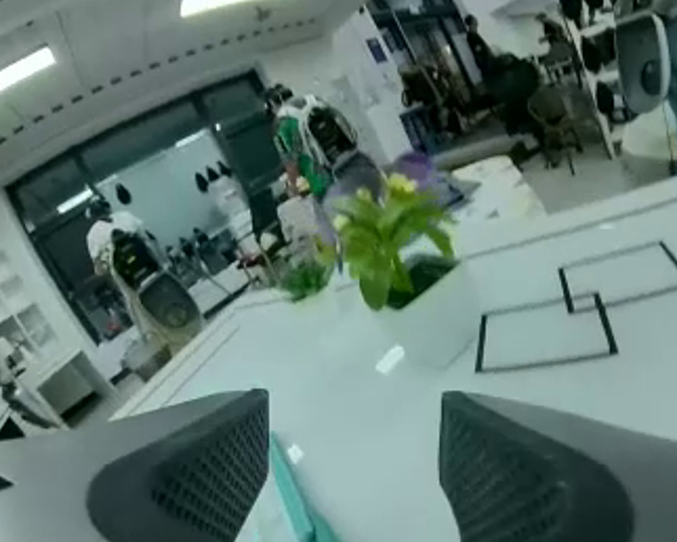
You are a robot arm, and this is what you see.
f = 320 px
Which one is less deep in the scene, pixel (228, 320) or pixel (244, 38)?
Pixel (228, 320).
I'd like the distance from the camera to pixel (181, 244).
3.59 meters.
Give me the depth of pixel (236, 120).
3.83 meters.
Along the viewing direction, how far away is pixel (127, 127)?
3.18 meters.
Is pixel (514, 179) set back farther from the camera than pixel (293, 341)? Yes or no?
Yes.
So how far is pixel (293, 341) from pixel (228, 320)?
0.24 meters.
